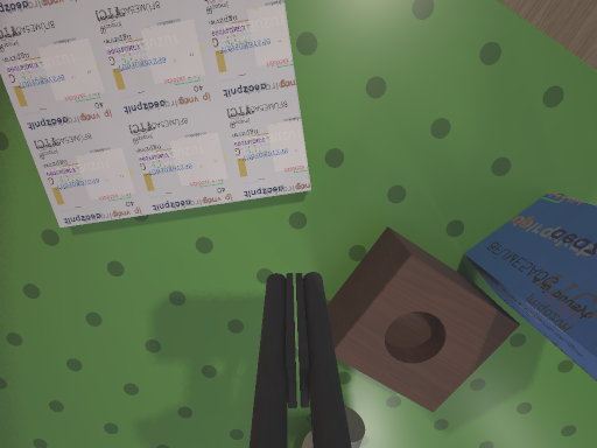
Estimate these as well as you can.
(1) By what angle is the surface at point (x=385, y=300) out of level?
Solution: Approximately 1°.
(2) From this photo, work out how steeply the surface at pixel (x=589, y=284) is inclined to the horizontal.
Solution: Approximately 90°.
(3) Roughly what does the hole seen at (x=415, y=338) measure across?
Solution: Approximately 0.035 meters.
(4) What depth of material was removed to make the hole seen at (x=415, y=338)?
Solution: Approximately 0.013 meters.
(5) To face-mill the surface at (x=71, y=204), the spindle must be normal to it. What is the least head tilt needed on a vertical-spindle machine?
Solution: Approximately 0°.
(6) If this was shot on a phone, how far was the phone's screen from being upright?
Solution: Approximately 73°.
